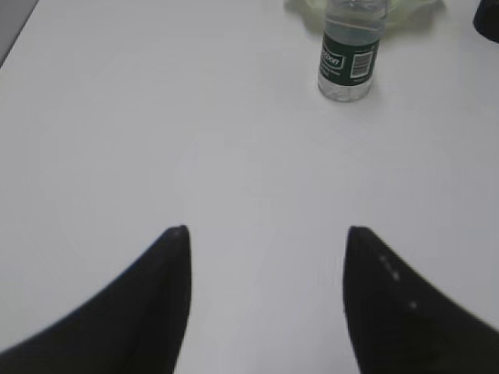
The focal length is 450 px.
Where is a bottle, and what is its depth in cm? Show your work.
Position in the image: (357, 8)
Edges: (326, 12), (384, 21)
Size in the image = sqrt((384 - 326)**2 + (21 - 12)**2) = 59 px
Real size ~ 5.5 cm
Depth = focal length * real size / size in the image = 450 * 5.5 / 59 = 41.9 cm
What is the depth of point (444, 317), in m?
0.076
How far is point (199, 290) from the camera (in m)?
0.353
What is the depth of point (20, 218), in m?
0.397
